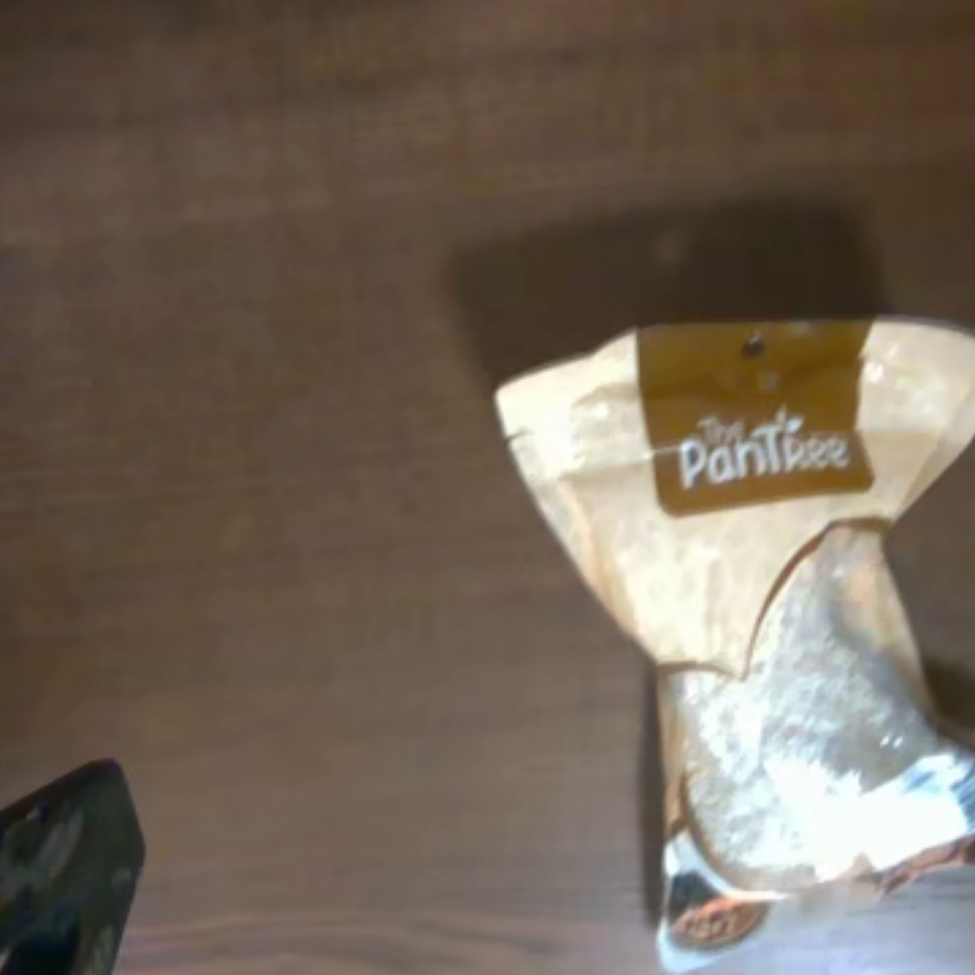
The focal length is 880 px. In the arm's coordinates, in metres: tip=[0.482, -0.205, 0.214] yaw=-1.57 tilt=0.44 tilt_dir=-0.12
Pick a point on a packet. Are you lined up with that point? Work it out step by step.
Packet: at (729, 448)
Spot straight below the gripper: (573, 588)
Gap right in the image ≈ 0.045 m
Gap up in the image ≈ 0.048 m
Image right, in the arm's axes = (cos(yaw), sin(yaw)) = (cos(-1.57), sin(-1.57)) = (0.001, -1.000)
Image up, in the arm's axes = (-sin(yaw), cos(yaw)) = (1.000, 0.001)
Move = gap right * image right + gap up * image up = 0.045 * (0.001, -1.000) + 0.048 * (1.000, 0.001) = (0.048, -0.045) m
New position = tip + move = (0.482, -0.205) + (0.048, -0.045) = (0.530, -0.250) m
Length of the move = sqrt(0.048^2 + (-0.045)^2) = 0.066 m
Lined up (within 0.02 m)? 0.066 >= 0.02, so no
